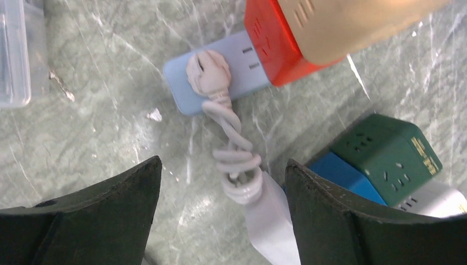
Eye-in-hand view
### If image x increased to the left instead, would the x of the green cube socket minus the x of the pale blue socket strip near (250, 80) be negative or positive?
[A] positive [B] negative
B

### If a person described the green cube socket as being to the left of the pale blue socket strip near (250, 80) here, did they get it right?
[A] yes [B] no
B

